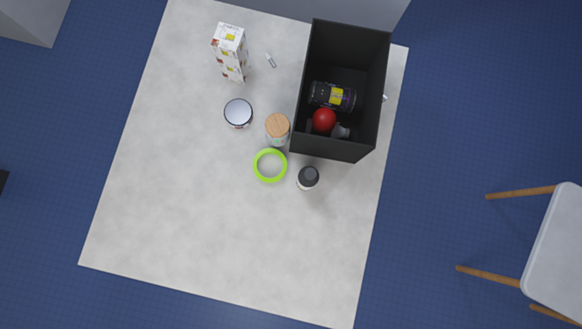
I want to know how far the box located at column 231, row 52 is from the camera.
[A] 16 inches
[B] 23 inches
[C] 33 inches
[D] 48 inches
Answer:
C
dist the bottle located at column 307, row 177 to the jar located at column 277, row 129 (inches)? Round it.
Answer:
6 inches
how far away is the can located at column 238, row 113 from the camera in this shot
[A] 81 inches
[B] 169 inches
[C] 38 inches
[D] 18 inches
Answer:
C
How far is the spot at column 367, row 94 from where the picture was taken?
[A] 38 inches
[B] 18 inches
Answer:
A
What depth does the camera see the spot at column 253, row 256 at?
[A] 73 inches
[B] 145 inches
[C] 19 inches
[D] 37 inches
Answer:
D
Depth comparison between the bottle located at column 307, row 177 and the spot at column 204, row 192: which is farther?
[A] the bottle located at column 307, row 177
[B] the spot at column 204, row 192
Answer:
B
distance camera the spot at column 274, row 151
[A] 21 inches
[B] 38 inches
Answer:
B
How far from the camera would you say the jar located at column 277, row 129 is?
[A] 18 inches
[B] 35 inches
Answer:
B
